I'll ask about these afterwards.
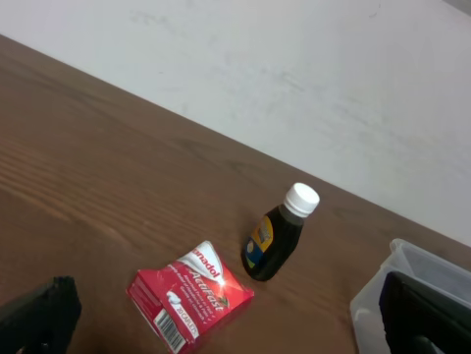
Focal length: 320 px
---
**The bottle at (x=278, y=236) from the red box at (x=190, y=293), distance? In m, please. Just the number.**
0.110

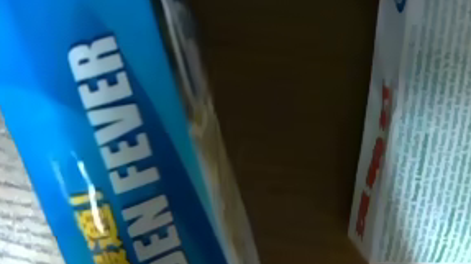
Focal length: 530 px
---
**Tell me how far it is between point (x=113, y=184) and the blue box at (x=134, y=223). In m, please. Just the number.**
0.005

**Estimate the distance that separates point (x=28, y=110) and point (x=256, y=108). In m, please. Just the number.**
0.113

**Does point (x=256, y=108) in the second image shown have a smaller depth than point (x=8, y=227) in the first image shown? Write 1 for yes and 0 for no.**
1

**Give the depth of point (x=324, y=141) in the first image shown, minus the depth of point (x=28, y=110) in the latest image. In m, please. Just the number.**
0.551

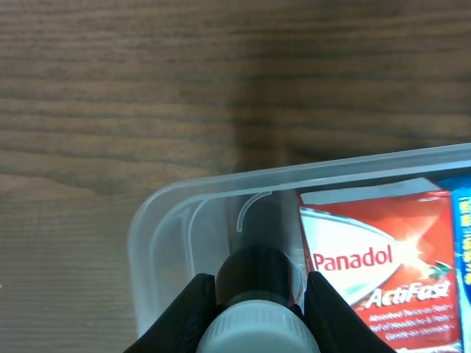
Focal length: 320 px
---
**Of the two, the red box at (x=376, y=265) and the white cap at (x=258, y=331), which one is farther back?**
red box

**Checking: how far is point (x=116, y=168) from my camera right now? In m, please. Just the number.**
0.197

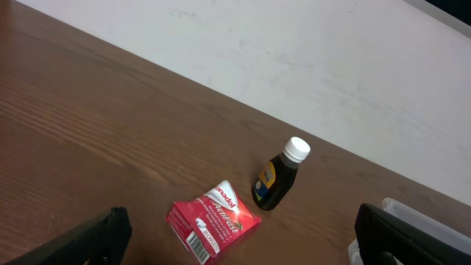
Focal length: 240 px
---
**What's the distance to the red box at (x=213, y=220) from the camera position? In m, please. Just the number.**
0.253

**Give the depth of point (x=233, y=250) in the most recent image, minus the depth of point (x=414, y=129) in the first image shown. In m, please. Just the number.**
-0.314

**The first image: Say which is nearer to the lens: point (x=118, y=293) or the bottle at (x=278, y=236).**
point (x=118, y=293)

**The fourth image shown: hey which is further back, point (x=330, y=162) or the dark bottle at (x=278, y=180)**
point (x=330, y=162)

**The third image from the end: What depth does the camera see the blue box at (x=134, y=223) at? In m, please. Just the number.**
0.064

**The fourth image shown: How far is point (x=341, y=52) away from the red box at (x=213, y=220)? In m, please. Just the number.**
0.471

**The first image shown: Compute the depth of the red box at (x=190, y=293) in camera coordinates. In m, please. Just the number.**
0.253

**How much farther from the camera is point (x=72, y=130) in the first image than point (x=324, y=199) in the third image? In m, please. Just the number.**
0.275

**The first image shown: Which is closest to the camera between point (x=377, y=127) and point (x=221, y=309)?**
point (x=221, y=309)

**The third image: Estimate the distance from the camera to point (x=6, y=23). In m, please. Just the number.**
0.199

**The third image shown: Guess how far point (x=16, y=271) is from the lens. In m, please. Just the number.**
0.211

